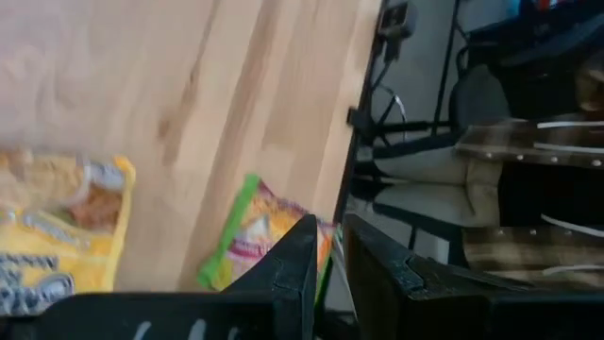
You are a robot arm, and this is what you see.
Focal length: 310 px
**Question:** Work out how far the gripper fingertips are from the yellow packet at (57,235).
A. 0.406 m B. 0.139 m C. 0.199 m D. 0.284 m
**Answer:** C.

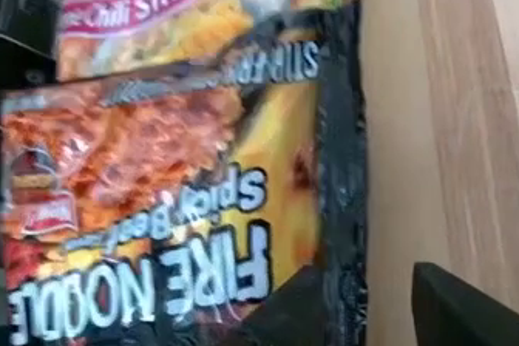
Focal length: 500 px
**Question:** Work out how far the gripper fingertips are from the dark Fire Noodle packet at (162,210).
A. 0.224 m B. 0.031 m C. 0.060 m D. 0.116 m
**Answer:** C.

